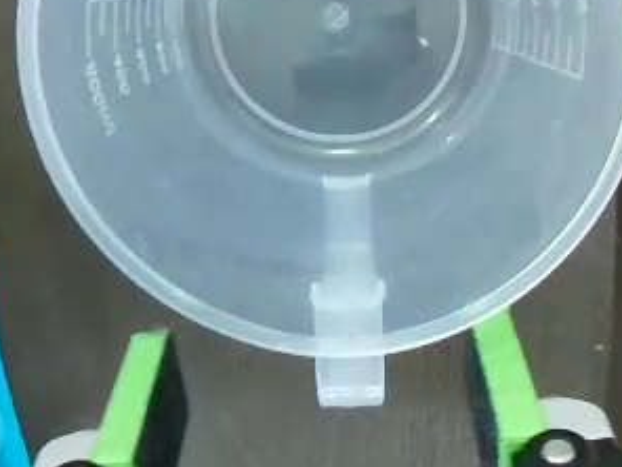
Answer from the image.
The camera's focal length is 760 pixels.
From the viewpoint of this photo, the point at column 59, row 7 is 11.0 cm away.
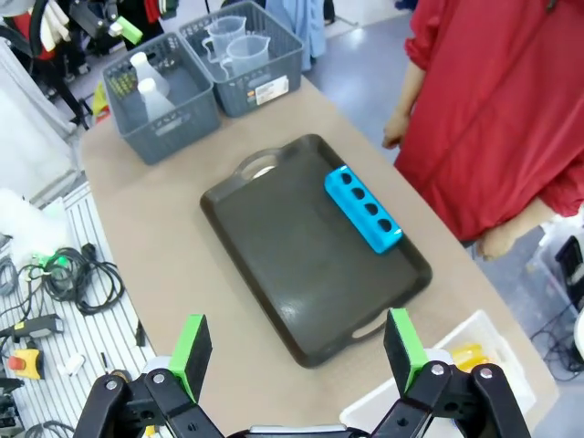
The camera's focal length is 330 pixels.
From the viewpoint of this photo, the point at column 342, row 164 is 63.9 cm away.
